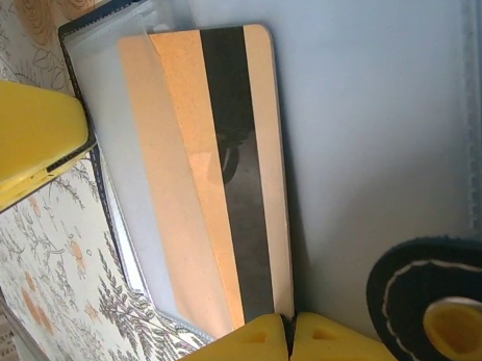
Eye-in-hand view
Operator: Where does the tan-orange credit card at (198, 171) sit relative to the end effector, in its frame, along all three axes?
Robot: 0.9 inches to the left, 1.3 inches up and 0.8 inches forward
